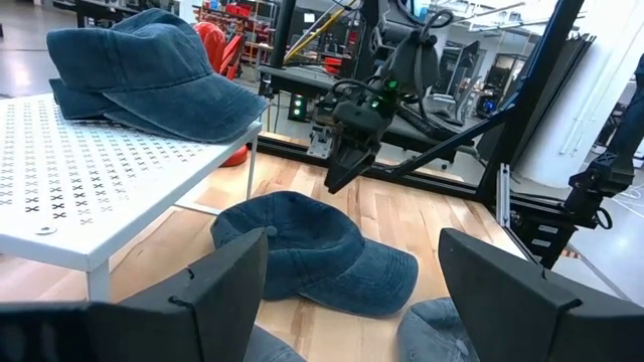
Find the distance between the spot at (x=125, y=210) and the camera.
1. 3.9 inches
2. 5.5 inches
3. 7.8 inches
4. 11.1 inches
3.
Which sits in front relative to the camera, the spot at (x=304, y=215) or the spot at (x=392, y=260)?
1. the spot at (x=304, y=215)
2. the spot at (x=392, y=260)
2.
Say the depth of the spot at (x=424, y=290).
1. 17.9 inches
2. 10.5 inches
1.
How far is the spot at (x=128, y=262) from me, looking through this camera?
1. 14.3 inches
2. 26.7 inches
1.
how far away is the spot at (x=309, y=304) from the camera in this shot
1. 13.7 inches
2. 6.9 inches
1.
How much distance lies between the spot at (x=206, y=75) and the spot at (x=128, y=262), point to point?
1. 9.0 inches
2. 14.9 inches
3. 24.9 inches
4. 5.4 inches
1.
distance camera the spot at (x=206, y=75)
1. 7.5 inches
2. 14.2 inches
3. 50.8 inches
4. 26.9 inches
2.
